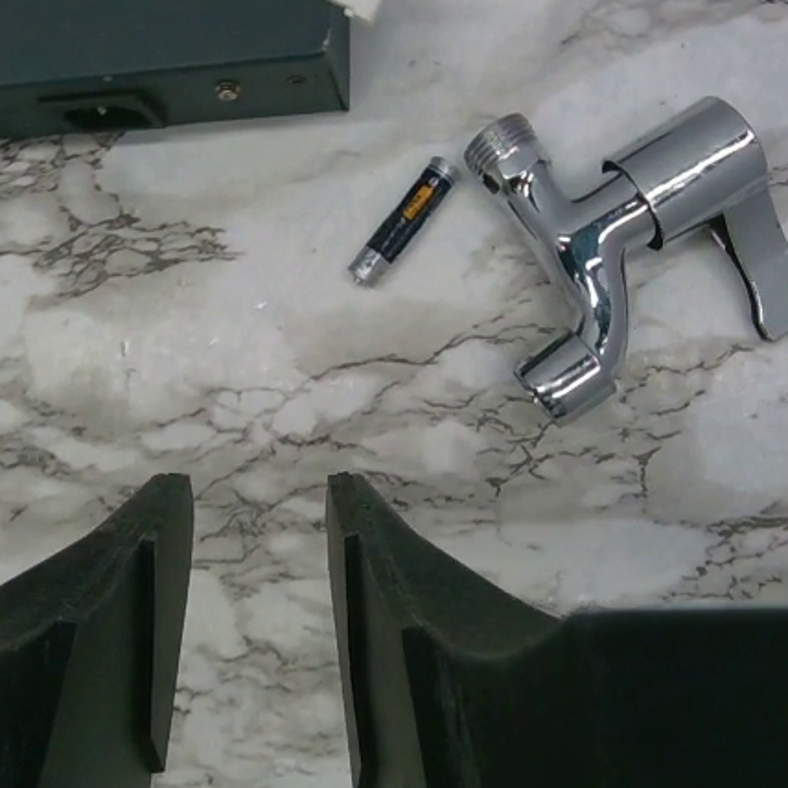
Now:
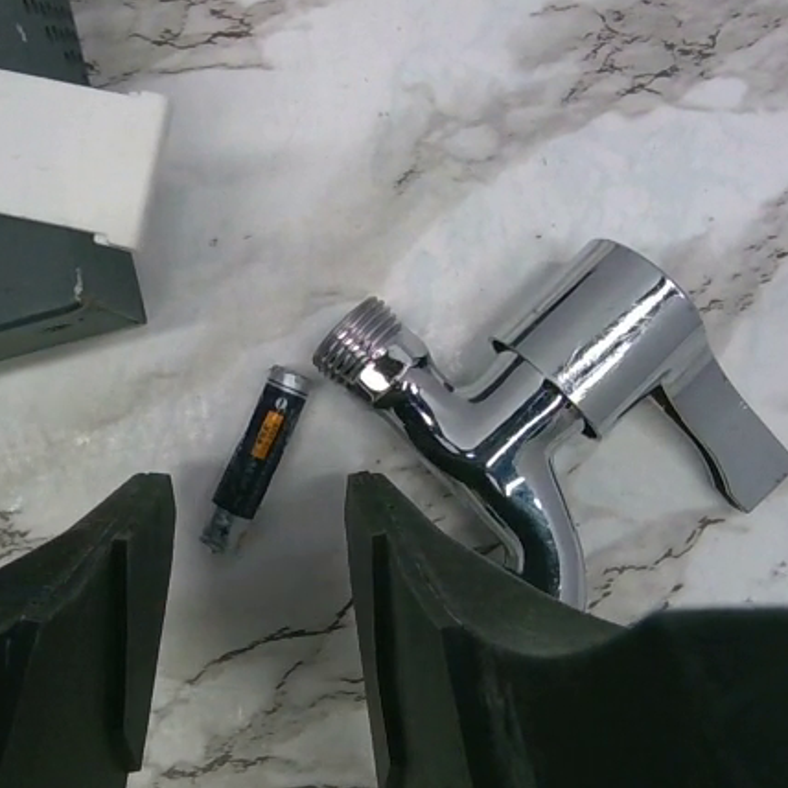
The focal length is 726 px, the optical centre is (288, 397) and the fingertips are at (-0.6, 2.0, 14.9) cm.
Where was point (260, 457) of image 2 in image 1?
[409, 217]
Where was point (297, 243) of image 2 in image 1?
[473, 76]
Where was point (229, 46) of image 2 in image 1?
out of view
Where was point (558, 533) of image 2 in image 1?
[615, 313]
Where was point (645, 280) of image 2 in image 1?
[733, 130]
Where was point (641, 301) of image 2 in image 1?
[726, 146]
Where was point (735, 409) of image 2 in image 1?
[781, 255]
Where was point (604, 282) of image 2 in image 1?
[701, 127]
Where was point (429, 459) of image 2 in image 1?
[534, 236]
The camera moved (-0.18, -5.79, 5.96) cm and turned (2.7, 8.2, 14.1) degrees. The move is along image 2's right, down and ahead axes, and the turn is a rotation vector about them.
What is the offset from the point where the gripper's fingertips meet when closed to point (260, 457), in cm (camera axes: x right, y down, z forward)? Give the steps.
Same point in image 1: (409, 217)
Lens distortion: small
Without the rotation = (409, 217) rotated by (-2.7, -8.2, -14.1) degrees = (262, 243)
Disparity in y = 243 − 457 = -214 px
Pixels from centre = 243 − 397 = -154 px
Depth = (focal length × move down − pixels from centre × move ahead) / disparity = (726 × (-5.79) − (-154) × 5.96) / (-214) = (-4203.54 − (-917.84)) / (-214) = -3285.7 / (-214) = 15.4 cm
Right of the camera = (x − centre x) × depth / focal length = (260 − 288) × 15.4 / 726 = -0.6 cm
Down from the camera = (y − centre y) × depth / focal length = (457 − 397) × 15.4 / 726 = 1.3 cm
From the fingertips = (right, down, depth) − fingertips = (-0.6, 1.3, 15.4) − (-0.6, 2.0, 14.9) = (0.0, -0.7, 0.5) cm
Between the fingers? maybe
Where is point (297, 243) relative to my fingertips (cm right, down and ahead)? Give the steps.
Same point in image 1: (473, 76)
Lens distortion: small
Without the rotation = (473, 76) rotated by (-2.7, -8.2, -14.1) degrees = (288, 100)
Disparity in y = 100 − 243 = -143 px
Pixels from centre = 100 − 397 = -297 px
Depth = (focal length × move down − pixels from centre × move ahead) / disparity = (726 × (-5.79) − (-297) × 5.96) / (-143) = (-4203.54 − (-1770.12)) / (-143) = -2433.42 / (-143) = 17.0 cm
Right of the camera = (x − centre x) × depth / focal length = (297 − 288) × 17.0 / 726 = 0.2 cm
Down from the camera = (y − centre y) × depth / focal length = (243 − 397) × 17.0 / 726 = -3.6 cm
From the fingertips = (right, down, depth) − fingertips = (0.2, -3.6, 17.0) − (-0.6, 2.0, 14.9) = (0.8, -5.6, 2.1) cm
Between the fingers? no
